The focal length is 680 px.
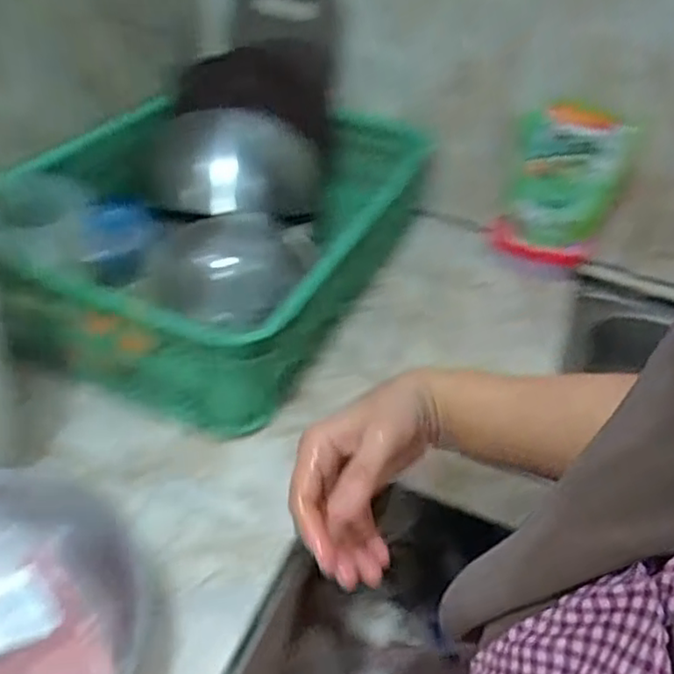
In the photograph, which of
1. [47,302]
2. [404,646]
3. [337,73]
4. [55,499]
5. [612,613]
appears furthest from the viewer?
[404,646]

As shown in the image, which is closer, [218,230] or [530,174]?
[218,230]

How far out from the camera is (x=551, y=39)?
99.8cm

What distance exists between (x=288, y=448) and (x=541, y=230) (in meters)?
0.538

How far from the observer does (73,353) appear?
2.429 feet

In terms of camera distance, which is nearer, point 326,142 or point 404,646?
point 326,142

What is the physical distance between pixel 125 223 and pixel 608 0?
74.5cm

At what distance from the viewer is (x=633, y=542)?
0.776 ft

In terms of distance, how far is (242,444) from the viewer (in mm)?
703

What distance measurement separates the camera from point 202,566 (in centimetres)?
59.7

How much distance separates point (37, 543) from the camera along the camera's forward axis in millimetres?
569

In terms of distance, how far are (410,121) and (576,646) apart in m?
1.027

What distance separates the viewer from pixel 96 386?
757 millimetres

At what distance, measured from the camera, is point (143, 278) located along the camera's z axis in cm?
80.4

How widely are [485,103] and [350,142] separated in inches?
8.46

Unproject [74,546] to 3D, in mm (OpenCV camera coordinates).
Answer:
(-218, 173, 568)

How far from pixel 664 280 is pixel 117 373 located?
0.774m

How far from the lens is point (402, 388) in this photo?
0.442 m

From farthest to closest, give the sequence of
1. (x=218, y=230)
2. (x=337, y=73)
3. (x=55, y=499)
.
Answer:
(x=337, y=73), (x=218, y=230), (x=55, y=499)

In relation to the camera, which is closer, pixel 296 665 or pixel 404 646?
pixel 296 665

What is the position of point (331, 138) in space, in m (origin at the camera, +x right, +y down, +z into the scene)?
(-0.008, -0.305, 1.052)

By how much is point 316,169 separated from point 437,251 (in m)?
0.233

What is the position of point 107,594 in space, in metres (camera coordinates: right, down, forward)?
(-0.185, 0.207, 0.551)
